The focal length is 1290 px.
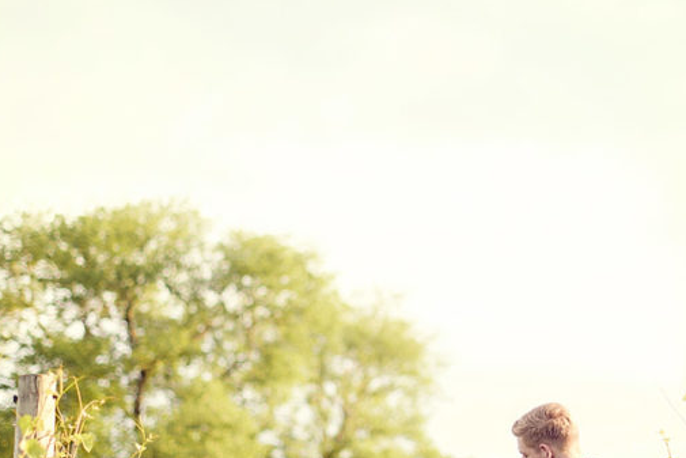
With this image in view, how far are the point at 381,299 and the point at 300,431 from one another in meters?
3.04

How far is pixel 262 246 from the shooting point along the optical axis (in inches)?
878

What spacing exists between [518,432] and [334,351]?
732 inches

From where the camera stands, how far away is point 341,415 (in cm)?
2272

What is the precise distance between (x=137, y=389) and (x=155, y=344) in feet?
2.91

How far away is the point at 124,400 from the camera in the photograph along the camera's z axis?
20.5 meters

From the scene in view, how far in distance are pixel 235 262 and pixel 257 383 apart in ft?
6.90

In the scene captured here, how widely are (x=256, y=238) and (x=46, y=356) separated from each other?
415cm

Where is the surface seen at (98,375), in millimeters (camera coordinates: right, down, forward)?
(-3858, 2320, 20411)

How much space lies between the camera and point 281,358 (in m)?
21.6

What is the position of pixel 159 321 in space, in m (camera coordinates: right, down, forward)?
(-3.05, 1.54, 21.51)

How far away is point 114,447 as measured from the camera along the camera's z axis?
19438 mm

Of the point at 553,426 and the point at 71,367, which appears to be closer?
the point at 553,426

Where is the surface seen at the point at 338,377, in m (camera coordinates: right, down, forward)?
(-0.07, 2.65, 23.00)

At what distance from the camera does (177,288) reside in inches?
862

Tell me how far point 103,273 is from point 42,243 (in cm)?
125

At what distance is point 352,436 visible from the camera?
22191mm

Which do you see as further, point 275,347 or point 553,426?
point 275,347

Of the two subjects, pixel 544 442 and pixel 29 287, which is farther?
pixel 29 287

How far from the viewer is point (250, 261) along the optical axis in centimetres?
2204

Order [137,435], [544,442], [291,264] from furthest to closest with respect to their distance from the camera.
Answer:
[291,264], [137,435], [544,442]

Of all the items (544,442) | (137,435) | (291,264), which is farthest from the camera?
(291,264)

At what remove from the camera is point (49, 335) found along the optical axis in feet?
68.6
